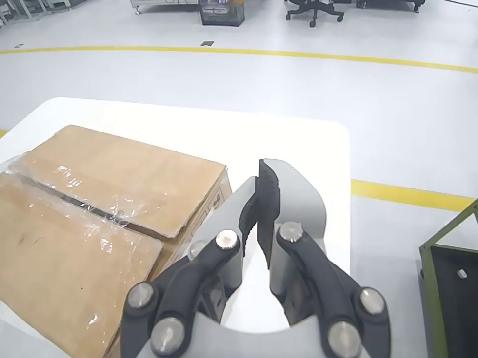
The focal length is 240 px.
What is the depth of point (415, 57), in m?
2.055
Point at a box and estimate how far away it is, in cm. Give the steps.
Location: (89, 214)
Edges: (20, 316), (138, 142)
Apparent span = sqrt((138 - 20)^2 + (316 - 142)^2) = 210 px
Physical span ≈ 24.2 cm
Depth = focal length * physical span / apparent span = 240 * 24.2 / 210 = 27.7 cm
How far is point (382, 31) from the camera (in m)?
2.438
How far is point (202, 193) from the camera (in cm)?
27.9
